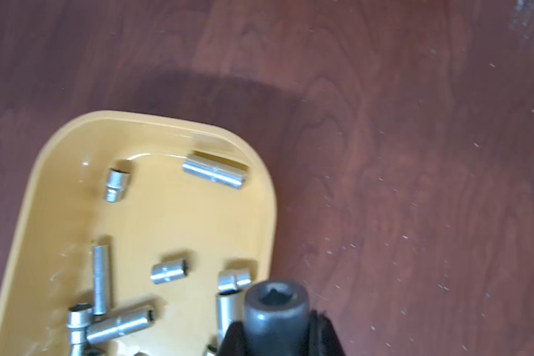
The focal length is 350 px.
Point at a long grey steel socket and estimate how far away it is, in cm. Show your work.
Pixel: (134, 320)
Edges: (87, 336), (154, 313)
Size in pixels = √((154 - 87)² + (336 - 313)²) = 71 px
True size ≈ 5.1 cm
Distance = focal length · true size / size in pixels = 350 · 5.1 / 71 = 25.1 cm
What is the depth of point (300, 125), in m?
0.280
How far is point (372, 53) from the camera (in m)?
0.281
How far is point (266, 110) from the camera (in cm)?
28.4
